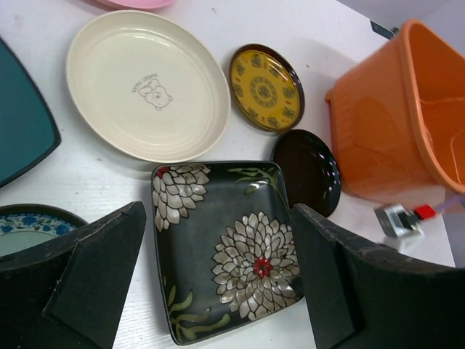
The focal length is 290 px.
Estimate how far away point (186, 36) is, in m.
0.390
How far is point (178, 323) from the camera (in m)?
0.291
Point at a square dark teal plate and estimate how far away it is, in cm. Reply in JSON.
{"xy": [30, 136], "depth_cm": 26.6}
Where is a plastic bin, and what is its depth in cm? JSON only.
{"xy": [397, 105], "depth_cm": 39.4}
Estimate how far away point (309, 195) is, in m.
0.449
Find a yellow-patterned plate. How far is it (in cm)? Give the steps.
Location: (267, 90)
Opposite edges: (240, 49), (292, 126)
Size in the image = sqrt((292 - 240)^2 + (126 - 49)^2) = 93 px
Actual size ≈ 14.6 cm
Depth = focal length * actual size / size in the image = 290 * 14.6 / 93 = 45.5 cm
